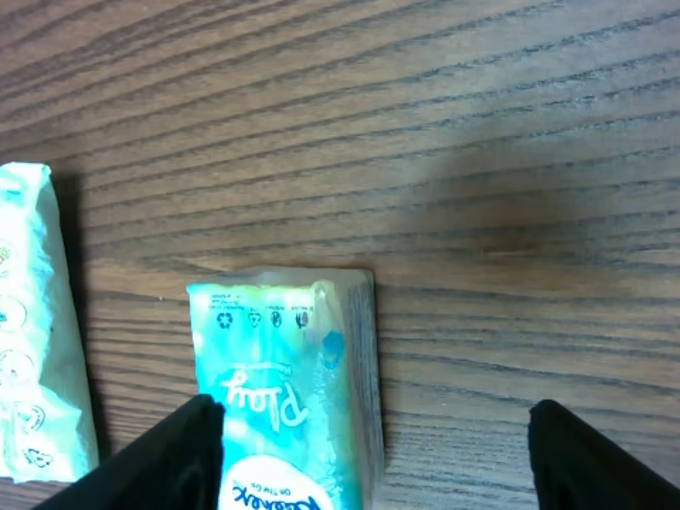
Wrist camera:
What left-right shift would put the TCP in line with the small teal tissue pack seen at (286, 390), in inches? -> For the small teal tissue pack seen at (286, 390): 1.1 inches left.
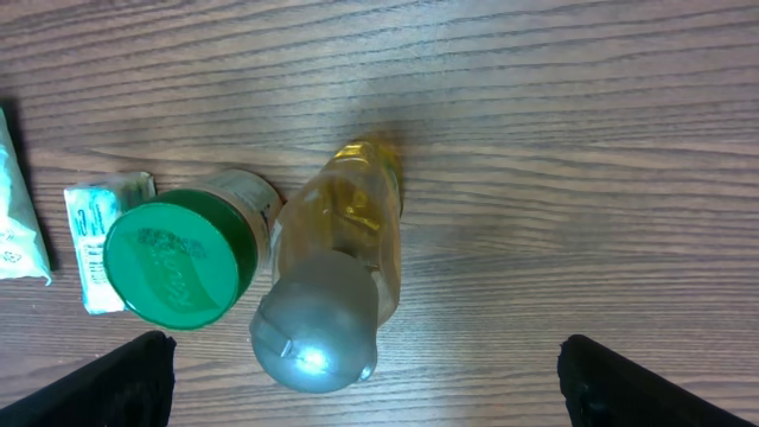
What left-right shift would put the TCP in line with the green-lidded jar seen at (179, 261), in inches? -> For the green-lidded jar seen at (179, 261): 3.6 inches left.
